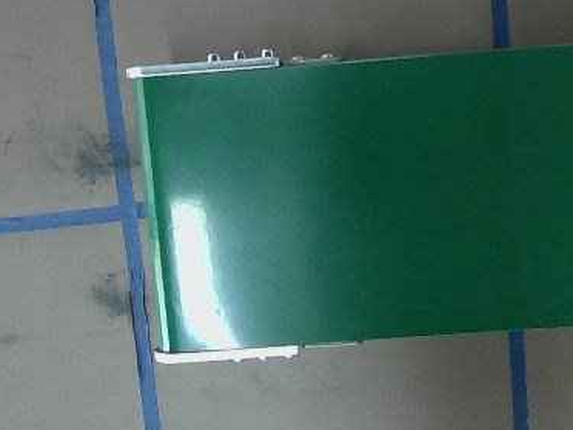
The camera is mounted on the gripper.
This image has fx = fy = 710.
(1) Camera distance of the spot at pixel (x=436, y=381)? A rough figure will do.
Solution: about 458 millimetres
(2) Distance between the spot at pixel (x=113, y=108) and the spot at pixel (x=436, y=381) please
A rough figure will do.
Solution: about 269 millimetres
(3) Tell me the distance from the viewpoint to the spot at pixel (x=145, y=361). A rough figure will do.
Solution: about 469 millimetres
